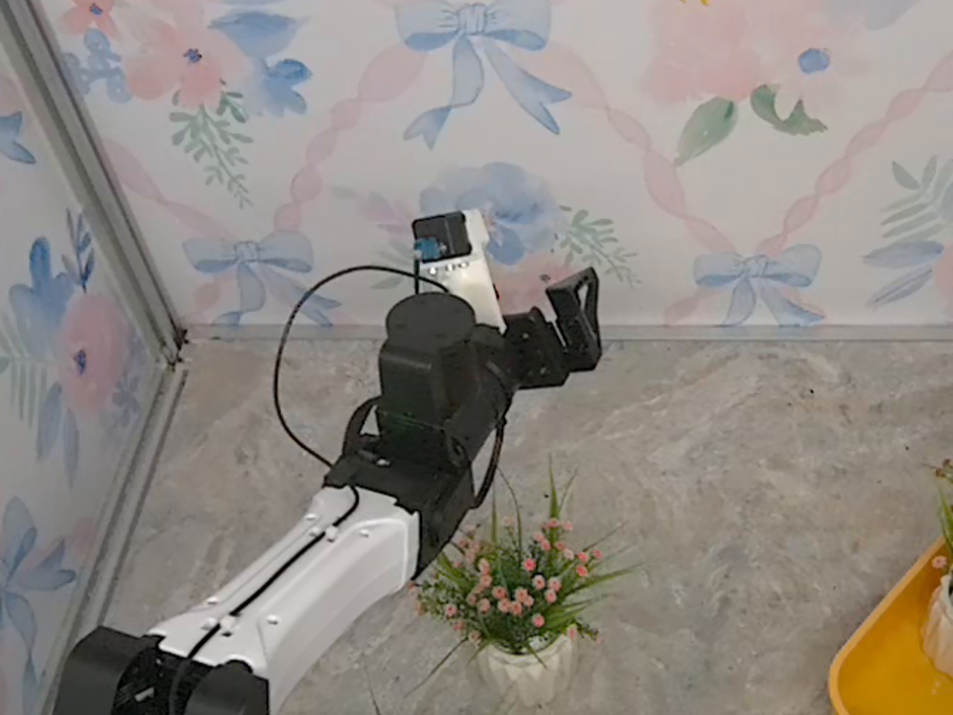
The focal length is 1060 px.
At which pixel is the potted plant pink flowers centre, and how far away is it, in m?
(514, 590), 0.841 m
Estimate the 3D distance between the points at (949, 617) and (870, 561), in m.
0.140
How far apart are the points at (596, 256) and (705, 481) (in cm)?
28.8
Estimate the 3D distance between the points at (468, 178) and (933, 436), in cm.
56.4
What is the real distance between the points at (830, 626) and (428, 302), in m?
0.521
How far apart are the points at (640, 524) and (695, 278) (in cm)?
31.3
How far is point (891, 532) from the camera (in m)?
1.069
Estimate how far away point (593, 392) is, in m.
1.175
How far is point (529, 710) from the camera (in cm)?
93.4
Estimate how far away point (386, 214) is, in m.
1.134
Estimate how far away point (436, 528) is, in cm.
66.5
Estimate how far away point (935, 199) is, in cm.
112.8
